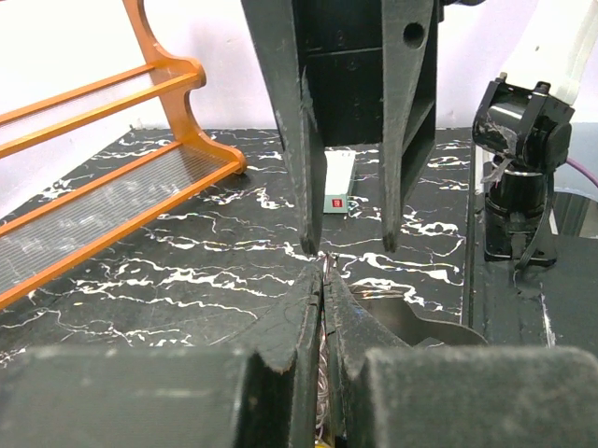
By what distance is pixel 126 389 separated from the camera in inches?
1.26

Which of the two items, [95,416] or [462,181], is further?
[462,181]

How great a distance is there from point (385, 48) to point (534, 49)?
0.31 meters

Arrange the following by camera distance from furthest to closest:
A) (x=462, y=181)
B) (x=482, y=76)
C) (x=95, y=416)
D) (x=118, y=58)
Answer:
(x=118, y=58) → (x=482, y=76) → (x=462, y=181) → (x=95, y=416)

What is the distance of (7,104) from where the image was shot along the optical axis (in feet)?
2.24

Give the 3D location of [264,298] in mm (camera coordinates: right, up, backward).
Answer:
(-35, -78, -427)

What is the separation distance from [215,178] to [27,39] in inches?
16.44

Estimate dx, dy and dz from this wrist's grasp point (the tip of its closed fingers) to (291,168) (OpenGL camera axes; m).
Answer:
(-0.011, 0.041, -0.008)

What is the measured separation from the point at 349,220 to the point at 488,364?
1.572 ft

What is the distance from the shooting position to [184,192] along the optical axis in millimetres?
594

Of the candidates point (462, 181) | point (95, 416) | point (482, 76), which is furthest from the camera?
point (482, 76)

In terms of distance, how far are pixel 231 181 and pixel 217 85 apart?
276 millimetres

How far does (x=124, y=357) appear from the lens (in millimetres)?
34

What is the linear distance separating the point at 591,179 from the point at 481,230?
0.571 feet

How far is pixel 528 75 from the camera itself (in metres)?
0.37

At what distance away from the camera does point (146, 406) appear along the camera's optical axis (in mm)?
31

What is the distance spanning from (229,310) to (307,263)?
0.327ft

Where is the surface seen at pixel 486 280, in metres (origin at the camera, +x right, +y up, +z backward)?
(0.189, -0.057, -0.393)

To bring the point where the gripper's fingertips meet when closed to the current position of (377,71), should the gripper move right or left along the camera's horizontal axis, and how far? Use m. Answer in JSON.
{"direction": "right", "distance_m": 0.027}

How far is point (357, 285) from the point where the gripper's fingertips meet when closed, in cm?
27.7

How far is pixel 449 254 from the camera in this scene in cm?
42.9

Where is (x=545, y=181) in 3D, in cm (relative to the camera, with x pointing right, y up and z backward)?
(26.6, 4.6, -41.6)

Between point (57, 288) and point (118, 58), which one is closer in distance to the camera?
point (57, 288)

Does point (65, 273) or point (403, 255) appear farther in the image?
point (65, 273)

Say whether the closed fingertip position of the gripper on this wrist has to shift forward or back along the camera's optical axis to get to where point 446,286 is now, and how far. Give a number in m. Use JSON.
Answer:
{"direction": "forward", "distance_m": 0.247}

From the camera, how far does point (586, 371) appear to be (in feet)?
0.10

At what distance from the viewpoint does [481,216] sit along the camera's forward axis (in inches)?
18.60
